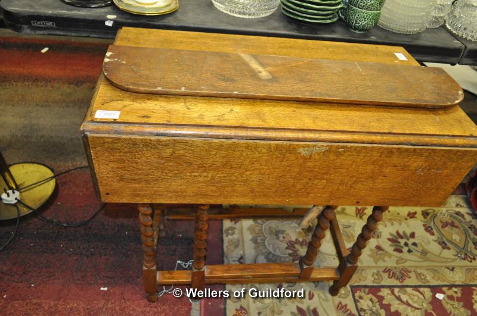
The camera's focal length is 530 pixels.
Edge to edge, the turned wooden leg @ (149, 248) spans 0.04 m.
The turned wooden leg @ (149, 248) has a depth from the camera of 1.79 m.
